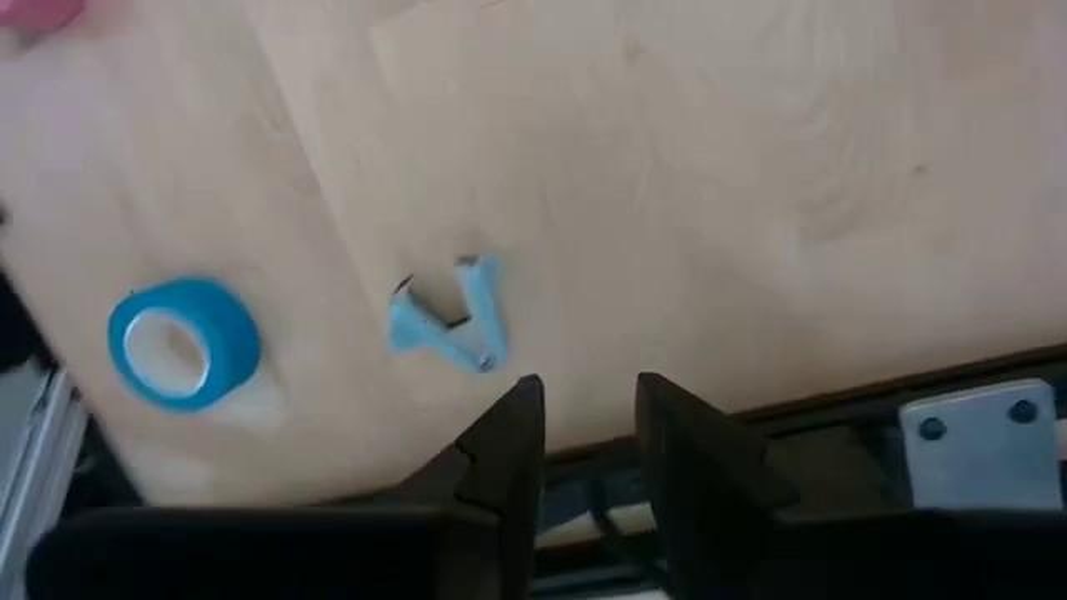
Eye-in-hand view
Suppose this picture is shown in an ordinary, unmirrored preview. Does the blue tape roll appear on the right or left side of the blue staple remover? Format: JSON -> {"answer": "left"}
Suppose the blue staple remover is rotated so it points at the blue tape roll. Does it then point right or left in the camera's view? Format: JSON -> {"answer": "left"}
